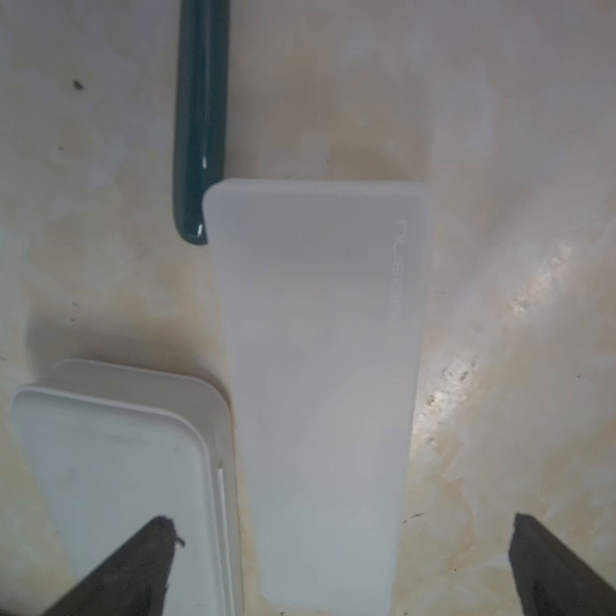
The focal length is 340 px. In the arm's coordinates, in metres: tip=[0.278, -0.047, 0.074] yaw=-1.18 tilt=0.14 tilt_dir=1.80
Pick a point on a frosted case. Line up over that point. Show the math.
Frosted case: pixel (322, 346)
Where the gripper would land: (366, 384)
Offset right in the picture ≈ -0.020 m
Offset up in the picture ≈ 0.016 m
Picture right, in the arm's axes = (cos(yaw), sin(yaw)) = (cos(-1.18), sin(-1.18)) = (0.381, -0.925)
Picture up, in the arm's axes = (-sin(yaw), cos(yaw)) = (0.925, 0.381)
Move = offset right * picture right + offset up * picture up = -0.020 * (0.381, -0.925) + 0.016 * (0.925, 0.381) = (0.007, 0.025) m
Goal = tip + move = (0.278, -0.047) + (0.007, 0.025) = (0.285, -0.022) m
Length of the move = sqrt(0.007^2 + 0.025^2) = 0.026 m
Lined up to begin with (within 0.02 m)? 0.026 >= 0.02, so no
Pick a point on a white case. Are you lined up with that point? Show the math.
White case: pixel (113, 458)
Where the gripper would land: (366, 384)
Offset right in the picture ≈ -0.109 m
Offset up in the picture ≈ -0.029 m
Picture right, in the arm's axes = (cos(yaw), sin(yaw)) = (cos(-1.18), sin(-1.18)) = (0.381, -0.925)
Picture up, in the arm's axes = (-sin(yaw), cos(yaw)) = (0.925, 0.381)
Move = offset right * picture right + offset up * picture up = -0.109 * (0.381, -0.925) + (-0.029) * (0.925, 0.381) = (-0.068, 0.090) m
Goal = tip + move = (0.278, -0.047) + (-0.068, 0.090) = (0.210, 0.043) m
Length of the move = sqrt((-0.068)^2 + 0.090^2) = 0.113 m
Lined up (within 0.02 m)? 0.113 >= 0.02, so no
